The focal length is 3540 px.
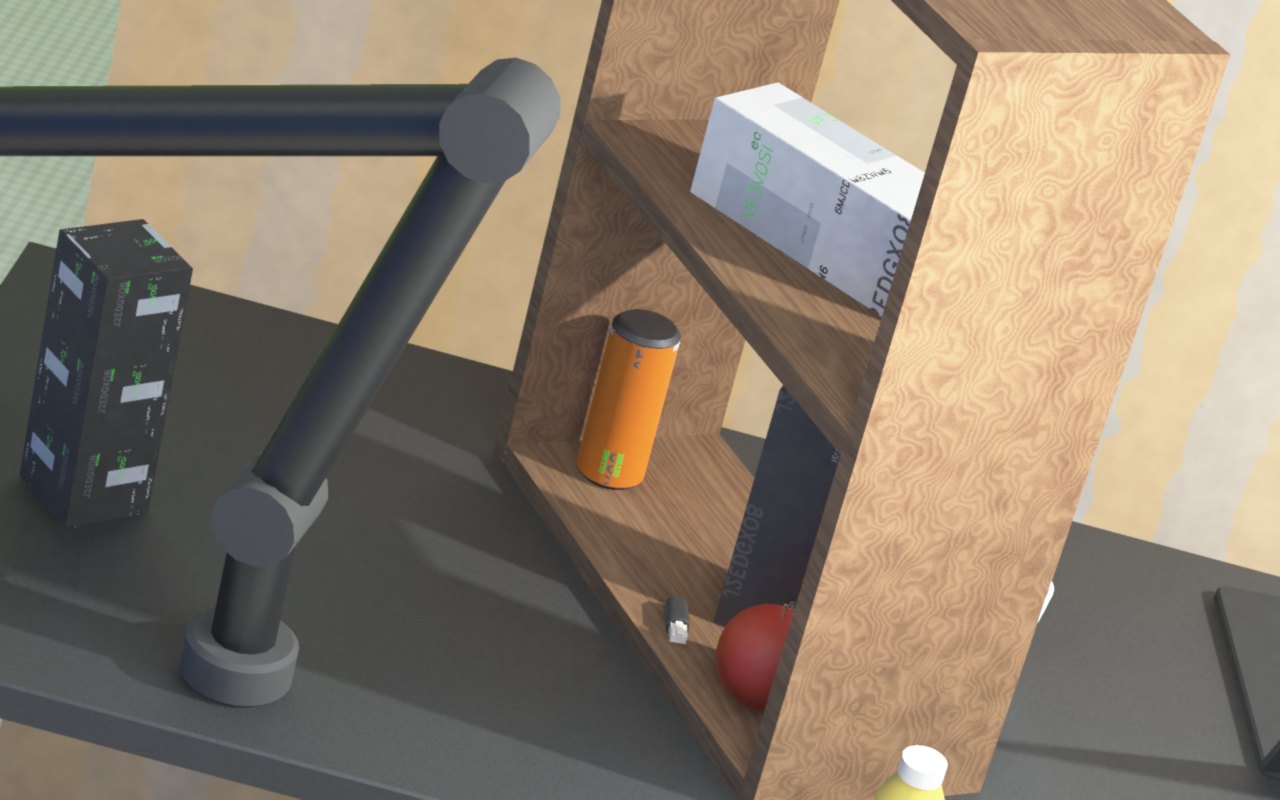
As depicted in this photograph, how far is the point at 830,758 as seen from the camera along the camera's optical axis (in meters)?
2.41

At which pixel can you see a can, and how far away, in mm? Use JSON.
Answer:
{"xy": [628, 399], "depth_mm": 2653}

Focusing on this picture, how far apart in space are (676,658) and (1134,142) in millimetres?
541

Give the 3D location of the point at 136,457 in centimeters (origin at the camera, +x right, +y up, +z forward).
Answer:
(-35.9, -4.1, 252.2)

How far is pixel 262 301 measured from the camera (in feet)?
10.36

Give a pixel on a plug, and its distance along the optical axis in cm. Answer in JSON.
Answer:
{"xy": [676, 619], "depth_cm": 253.7}

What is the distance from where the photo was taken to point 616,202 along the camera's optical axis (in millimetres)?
2636

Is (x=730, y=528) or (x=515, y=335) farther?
(x=515, y=335)

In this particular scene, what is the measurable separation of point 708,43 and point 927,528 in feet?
1.50

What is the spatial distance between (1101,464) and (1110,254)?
0.88m

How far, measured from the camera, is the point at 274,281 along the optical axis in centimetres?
314.7

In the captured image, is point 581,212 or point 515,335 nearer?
point 581,212

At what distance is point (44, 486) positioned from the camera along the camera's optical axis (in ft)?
8.31

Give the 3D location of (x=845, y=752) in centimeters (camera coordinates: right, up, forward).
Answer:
(14.0, -24.0, 241.1)

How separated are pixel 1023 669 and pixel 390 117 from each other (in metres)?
0.75

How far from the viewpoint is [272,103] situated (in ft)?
7.19

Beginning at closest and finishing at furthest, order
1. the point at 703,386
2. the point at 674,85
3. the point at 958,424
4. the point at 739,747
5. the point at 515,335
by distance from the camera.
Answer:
the point at 958,424
the point at 739,747
the point at 674,85
the point at 703,386
the point at 515,335

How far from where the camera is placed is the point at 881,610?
2350 millimetres

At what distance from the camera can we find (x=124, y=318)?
244.5 cm
